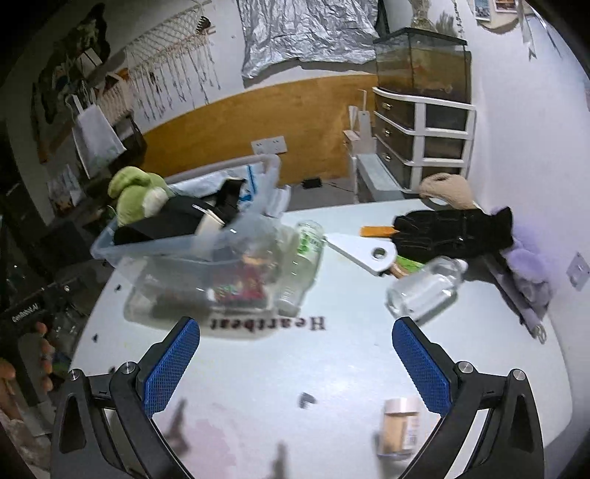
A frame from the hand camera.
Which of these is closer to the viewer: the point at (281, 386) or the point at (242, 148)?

point at (281, 386)

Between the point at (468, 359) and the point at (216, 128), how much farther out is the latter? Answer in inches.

28.0

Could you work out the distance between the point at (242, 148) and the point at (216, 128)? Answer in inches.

6.9

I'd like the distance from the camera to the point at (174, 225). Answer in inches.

12.7

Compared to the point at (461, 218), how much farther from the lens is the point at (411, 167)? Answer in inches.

7.2

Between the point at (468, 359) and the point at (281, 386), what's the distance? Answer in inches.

11.8

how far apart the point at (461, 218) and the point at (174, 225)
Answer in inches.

20.3

